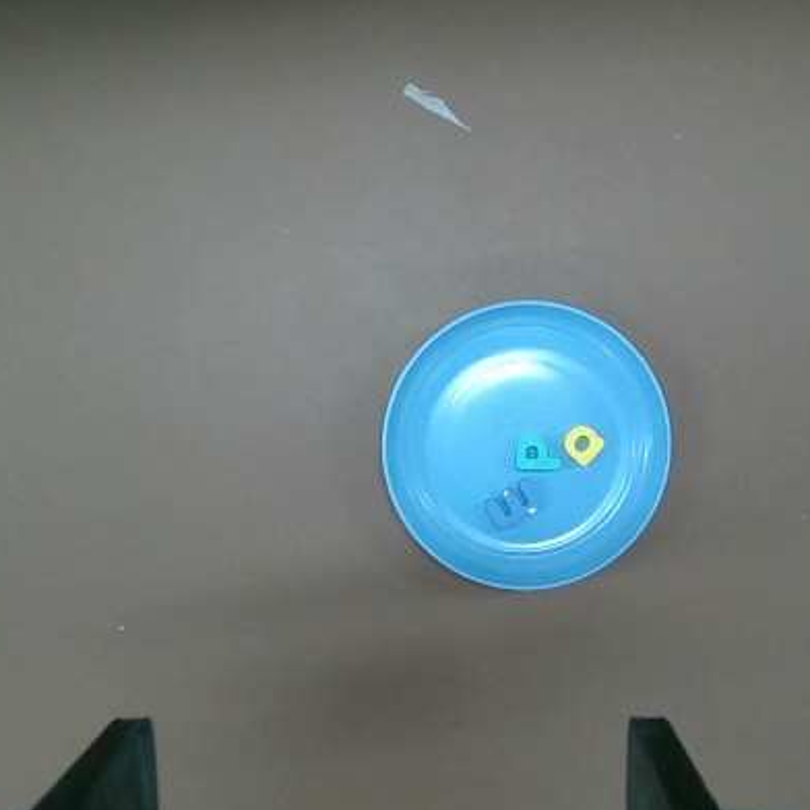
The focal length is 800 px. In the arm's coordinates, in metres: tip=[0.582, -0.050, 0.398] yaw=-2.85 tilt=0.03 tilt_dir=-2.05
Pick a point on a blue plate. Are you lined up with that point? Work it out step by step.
Blue plate: at (509, 501)
Going straight down, the gripper lands at: (420, 484)
Offset right in the image ≈ 0.062 m
Offset up in the image ≈ -0.013 m
Image right, in the arm's axes = (cos(yaw), sin(yaw)) = (cos(-2.85), sin(-2.85)) = (-0.958, -0.287)
Image up, in the arm's axes = (-sin(yaw), cos(yaw)) = (0.287, -0.958)
Move = offset right * image right + offset up * image up = 0.062 * (-0.958, -0.287) + (-0.013) * (0.287, -0.958) = (-0.063, -0.005) m
Target = tip + move = (0.582, -0.050) + (-0.063, -0.005) = (0.519, -0.055) m
Distance to move = sqrt((-0.063)^2 + (-0.005)^2) = 0.063 m
Lined up (within 0.02 m)? 0.063 >= 0.02, so no
